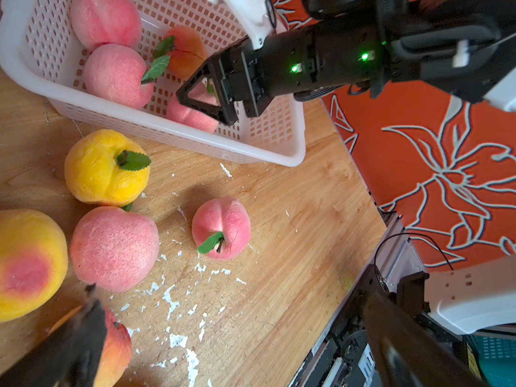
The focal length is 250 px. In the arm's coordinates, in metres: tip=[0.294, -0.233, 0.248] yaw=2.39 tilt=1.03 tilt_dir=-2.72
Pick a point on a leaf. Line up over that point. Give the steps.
Leaf: at (131, 160)
Going straight down, the gripper lands at: (115, 301)
Error right in the picture ≈ -0.020 m, ignoring height (the point only appears right of the landing spot because of the viewpoint)
Error up in the picture ≈ 0.120 m
Picture right, in the arm's axes = (cos(yaw), sin(yaw)) = (cos(2.39), sin(2.39)) = (-0.731, 0.683)
Picture up, in the arm's axes = (-sin(yaw), cos(yaw)) = (-0.683, -0.731)
Move = error right × picture right + error up × picture up = -0.020 × (-0.731, 0.683) + 0.120 × (-0.683, -0.731) = (-0.067, -0.101) m
Target = tip + move = (0.294, -0.233) + (-0.067, -0.101) = (0.227, -0.334) m
Distance to move = √((-0.067)² + (-0.101)²) = 0.121 m
Lined up before moving (within 0.02 m)? 0.121 ≥ 0.02, so no
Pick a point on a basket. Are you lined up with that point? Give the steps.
Basket: at (42, 55)
Going straight down, the gripper lands at: (115, 301)
Error right in the picture ≈ -0.118 m
Error up in the picture ≈ 0.210 m
Picture right, in the arm's axes = (cos(yaw), sin(yaw)) = (cos(2.39), sin(2.39)) = (-0.731, 0.683)
Picture up, in the arm's axes = (-sin(yaw), cos(yaw)) = (-0.683, -0.731)
Move = error right × picture right + error up × picture up = -0.118 × (-0.731, 0.683) + 0.210 × (-0.683, -0.731) = (-0.057, -0.234) m
Target = tip + move = (0.294, -0.233) + (-0.057, -0.234) = (0.237, -0.467) m
Distance to move = √((-0.057)² + (-0.234)²) = 0.241 m
Lined up (within 0.02 m)? 0.241 ≥ 0.02, so no
